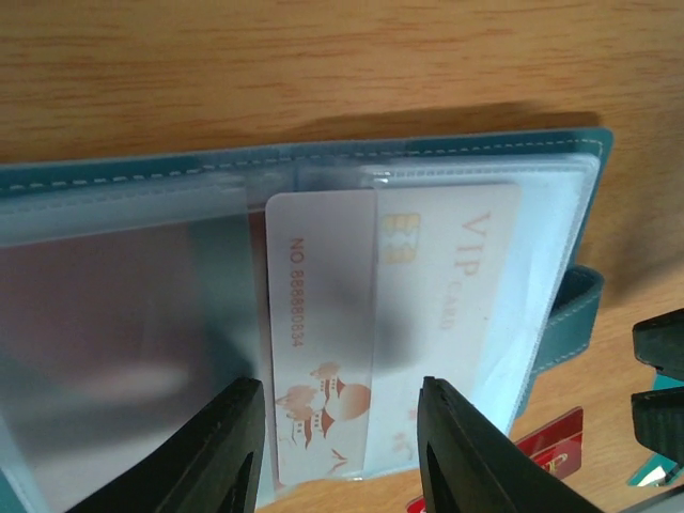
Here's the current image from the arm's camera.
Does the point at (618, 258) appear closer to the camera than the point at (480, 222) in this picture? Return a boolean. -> False
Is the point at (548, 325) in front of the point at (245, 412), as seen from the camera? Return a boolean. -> False
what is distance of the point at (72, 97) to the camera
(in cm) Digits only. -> 6.9
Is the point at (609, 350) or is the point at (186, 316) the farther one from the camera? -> point at (609, 350)
